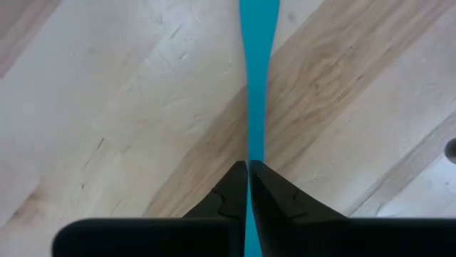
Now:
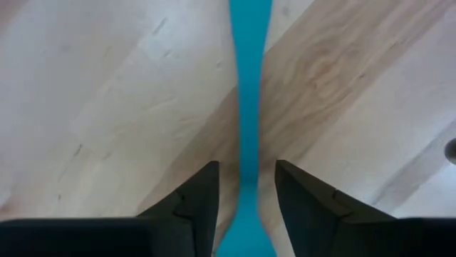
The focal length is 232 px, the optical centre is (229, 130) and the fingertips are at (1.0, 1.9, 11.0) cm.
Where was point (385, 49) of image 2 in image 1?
[382, 52]
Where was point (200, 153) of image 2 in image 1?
[210, 147]
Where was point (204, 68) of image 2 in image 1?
[216, 69]
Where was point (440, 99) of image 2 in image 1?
[434, 98]
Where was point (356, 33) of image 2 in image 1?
[356, 37]
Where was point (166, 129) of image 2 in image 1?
[180, 125]
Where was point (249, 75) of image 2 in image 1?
[257, 75]
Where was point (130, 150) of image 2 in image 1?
[146, 144]
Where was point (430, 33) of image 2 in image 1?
[425, 36]
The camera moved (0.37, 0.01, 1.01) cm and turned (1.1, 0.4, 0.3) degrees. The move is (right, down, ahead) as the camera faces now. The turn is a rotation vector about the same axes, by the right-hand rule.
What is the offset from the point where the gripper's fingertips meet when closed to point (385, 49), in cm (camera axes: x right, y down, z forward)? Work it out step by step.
Match in image 1: (382, 52)
Lens distortion: small
With the camera's turn undone = (382, 52) rotated by (-1.1, -0.4, -0.3) degrees = (378, 56)
Shift in x = 378 − 385 = -7 px, too small to triangulate
Depth by eye ≈ 11.0 cm
Right of the camera = (x − centre x) × depth ÷ focal length = (385 − 229) × 11.0 ÷ 232 = 7.4 cm
Down from the camera = (y − centre y) × depth ÷ focal length = (49 − 130) × 11.0 ÷ 232 = -3.8 cm
Offset = (right, down, depth) − fingertips = (7.4, -3.8, 11.0) − (1.0, 1.9, 11.0) = (6.4, -5.7, 0.0) cm
Would the fingertips close on that exact spot? no
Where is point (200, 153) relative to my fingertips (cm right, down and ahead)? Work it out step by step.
Match in image 1: (210, 147)
Lens distortion: small
With the camera's turn undone = (210, 147) rotated by (-1.1, -0.4, -0.3) degrees = (208, 152)
Shift in x = 208 − 200 = 8 px, too small to triangulate
Depth by eye ≈ 11.5 cm
Right of the camera = (x − centre x) × depth ÷ focal length = (200 − 229) × 11.5 ÷ 232 = -1.4 cm
Down from the camera = (y − centre y) × depth ÷ focal length = (153 − 130) × 11.5 ÷ 232 = 1.1 cm
Offset = (right, down, depth) − fingertips = (-1.4, 1.1, 11.5) − (1.0, 1.9, 11.0) = (-2.4, -0.8, 0.5) cm
Would the fingertips close on that exact spot? maybe
